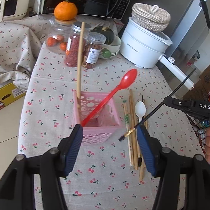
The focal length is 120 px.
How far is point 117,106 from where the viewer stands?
356 millimetres

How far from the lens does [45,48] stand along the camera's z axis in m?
0.392

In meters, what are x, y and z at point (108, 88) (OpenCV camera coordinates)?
(0.013, -0.052, 0.386)

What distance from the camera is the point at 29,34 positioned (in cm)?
36.3

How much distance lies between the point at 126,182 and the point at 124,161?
0.053m

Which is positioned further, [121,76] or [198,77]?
[198,77]

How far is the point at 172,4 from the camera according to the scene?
1.388ft

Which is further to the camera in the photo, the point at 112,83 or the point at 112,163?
the point at 112,83

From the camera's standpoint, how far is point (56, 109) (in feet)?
0.934

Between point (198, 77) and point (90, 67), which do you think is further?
point (198, 77)

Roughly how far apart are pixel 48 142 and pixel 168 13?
612mm

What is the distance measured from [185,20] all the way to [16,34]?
81.8 centimetres

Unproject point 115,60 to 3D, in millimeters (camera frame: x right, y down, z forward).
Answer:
(45, -191, 494)

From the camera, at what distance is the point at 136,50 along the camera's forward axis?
45.7 centimetres

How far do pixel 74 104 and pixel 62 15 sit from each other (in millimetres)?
313

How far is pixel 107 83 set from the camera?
0.399m

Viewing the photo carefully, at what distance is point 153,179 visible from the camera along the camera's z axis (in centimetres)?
24.9
